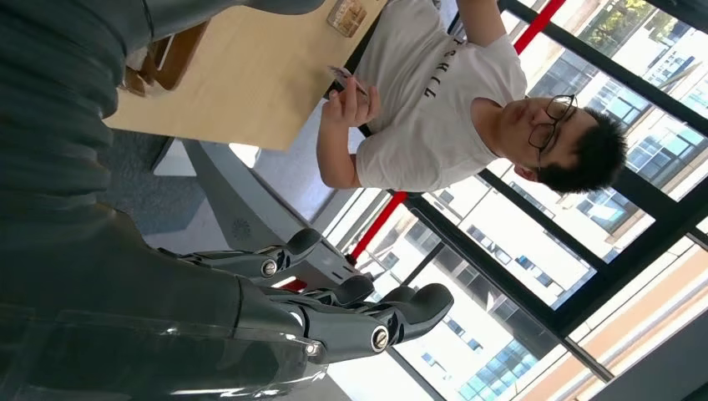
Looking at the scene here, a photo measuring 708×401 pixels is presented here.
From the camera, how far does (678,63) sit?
2.880 m

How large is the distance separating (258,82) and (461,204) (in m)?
3.500

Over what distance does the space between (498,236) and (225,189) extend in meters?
2.961

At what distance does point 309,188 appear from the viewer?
10.542 ft

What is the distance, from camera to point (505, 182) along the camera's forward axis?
361.6 cm

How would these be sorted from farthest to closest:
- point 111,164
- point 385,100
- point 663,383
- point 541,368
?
point 541,368, point 663,383, point 111,164, point 385,100

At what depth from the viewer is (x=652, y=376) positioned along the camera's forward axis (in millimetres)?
2613

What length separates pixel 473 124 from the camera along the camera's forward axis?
888 millimetres

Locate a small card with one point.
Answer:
[342,78]

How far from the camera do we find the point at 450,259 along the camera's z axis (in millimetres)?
3839

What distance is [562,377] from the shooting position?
11.334 feet

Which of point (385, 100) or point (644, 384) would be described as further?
point (644, 384)

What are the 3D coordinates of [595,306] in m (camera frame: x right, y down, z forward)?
(2.119, 0.883, 3.116)

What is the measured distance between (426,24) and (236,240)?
106.4 cm

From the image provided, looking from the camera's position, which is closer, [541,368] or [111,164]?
[111,164]

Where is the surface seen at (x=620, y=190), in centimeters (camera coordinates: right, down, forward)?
(230.6, -13.1, 307.3)

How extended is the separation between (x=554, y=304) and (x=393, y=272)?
5.313 ft

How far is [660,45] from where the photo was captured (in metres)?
2.926
